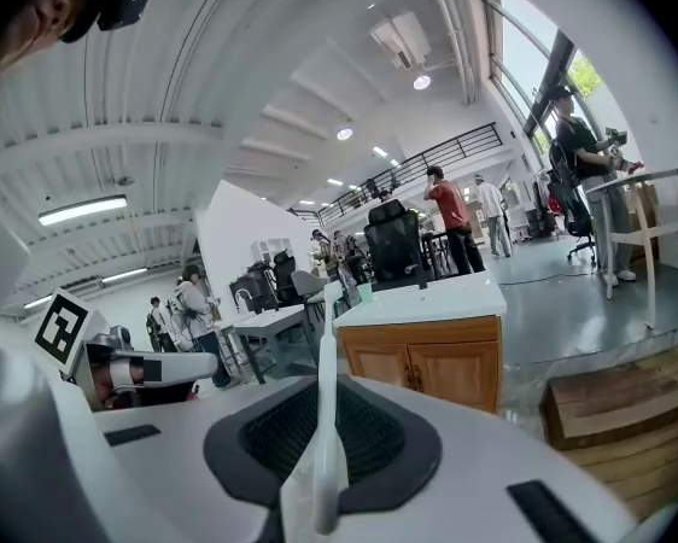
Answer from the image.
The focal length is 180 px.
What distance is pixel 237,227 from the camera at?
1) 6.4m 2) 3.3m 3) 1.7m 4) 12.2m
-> 2)
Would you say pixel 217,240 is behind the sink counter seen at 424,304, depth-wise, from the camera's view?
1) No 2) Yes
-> 2)
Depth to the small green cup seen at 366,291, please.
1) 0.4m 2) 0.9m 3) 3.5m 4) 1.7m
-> 2)
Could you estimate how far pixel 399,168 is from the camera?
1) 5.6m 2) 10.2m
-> 1)
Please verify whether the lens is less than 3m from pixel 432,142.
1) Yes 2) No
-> 2)
